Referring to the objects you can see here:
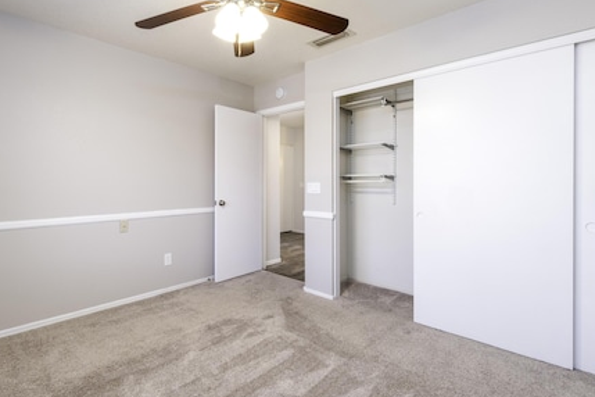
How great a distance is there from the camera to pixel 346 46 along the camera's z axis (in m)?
3.17

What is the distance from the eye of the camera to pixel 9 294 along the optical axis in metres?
2.24

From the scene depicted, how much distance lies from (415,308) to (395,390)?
108 centimetres

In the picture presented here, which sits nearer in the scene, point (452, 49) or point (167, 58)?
point (452, 49)

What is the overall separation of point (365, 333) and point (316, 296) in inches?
33.9

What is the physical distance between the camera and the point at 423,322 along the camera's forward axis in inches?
114

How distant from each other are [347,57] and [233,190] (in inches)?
74.6

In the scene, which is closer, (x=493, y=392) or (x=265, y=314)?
(x=493, y=392)

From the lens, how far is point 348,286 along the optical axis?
3826 mm

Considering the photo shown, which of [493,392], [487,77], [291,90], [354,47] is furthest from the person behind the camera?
[291,90]

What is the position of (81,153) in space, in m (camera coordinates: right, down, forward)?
(-1.93, -0.40, 2.64)

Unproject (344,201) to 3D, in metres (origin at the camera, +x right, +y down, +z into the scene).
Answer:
(0.50, 0.03, 3.92)

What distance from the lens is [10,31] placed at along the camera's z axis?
220cm

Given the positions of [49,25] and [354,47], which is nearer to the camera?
[49,25]

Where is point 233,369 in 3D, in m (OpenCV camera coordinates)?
(-0.42, 1.08, 2.04)

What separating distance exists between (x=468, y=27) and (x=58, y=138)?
3341 millimetres

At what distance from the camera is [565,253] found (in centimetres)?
235

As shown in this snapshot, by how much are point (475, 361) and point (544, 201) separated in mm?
1144

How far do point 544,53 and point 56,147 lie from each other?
12.0 feet

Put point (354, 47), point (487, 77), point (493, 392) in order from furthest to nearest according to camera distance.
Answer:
point (354, 47) > point (487, 77) > point (493, 392)

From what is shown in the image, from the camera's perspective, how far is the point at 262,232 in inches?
170

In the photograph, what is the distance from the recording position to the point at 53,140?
247cm

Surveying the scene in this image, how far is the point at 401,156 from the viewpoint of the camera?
3.63 m
